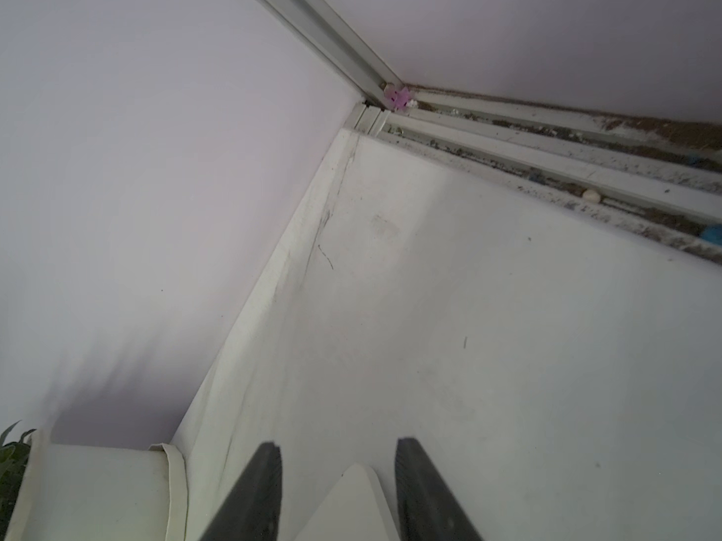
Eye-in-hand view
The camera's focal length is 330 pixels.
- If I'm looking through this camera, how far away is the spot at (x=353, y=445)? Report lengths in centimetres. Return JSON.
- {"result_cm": 21.8}
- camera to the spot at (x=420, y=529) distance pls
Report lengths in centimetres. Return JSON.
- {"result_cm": 7.2}
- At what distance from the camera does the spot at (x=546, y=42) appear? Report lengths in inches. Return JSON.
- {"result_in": 7.4}
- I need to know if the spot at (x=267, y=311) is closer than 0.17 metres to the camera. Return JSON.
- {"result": false}
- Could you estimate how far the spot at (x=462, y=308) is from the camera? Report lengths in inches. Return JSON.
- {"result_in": 7.7}
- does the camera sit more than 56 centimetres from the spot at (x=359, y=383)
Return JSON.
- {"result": false}
